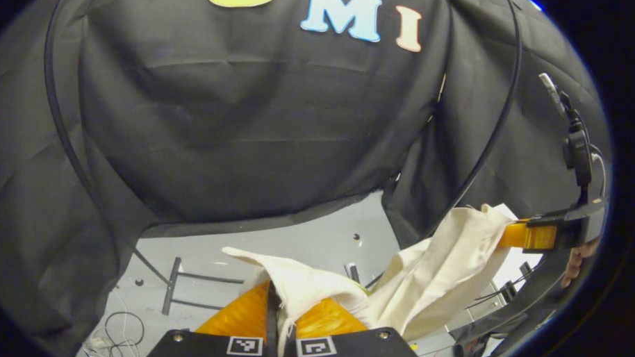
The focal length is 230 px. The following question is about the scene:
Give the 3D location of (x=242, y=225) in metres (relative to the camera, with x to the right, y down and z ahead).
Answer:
(-0.394, 0.288, 1.107)

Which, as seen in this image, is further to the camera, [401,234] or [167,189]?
[401,234]

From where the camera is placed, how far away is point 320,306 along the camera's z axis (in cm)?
10.6

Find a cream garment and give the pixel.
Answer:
(433,267)

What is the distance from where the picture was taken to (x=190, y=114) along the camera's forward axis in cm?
71.7

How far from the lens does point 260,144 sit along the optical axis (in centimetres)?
91.6

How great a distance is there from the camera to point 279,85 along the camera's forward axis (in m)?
0.791

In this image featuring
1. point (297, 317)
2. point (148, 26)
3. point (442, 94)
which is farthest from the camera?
point (442, 94)

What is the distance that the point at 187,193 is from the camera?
930 millimetres

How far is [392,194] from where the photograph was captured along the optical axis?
147.5cm

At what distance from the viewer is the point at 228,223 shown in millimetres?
1084

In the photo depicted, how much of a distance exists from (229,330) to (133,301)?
0.991 meters

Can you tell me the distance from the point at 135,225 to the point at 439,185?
5.578ft

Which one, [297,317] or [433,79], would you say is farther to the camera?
[433,79]

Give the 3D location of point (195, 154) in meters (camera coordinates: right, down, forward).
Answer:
(-0.509, -0.115, 0.826)

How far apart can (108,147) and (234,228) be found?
0.780 metres

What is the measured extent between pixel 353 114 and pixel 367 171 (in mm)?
427

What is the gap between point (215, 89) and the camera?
70.0 cm
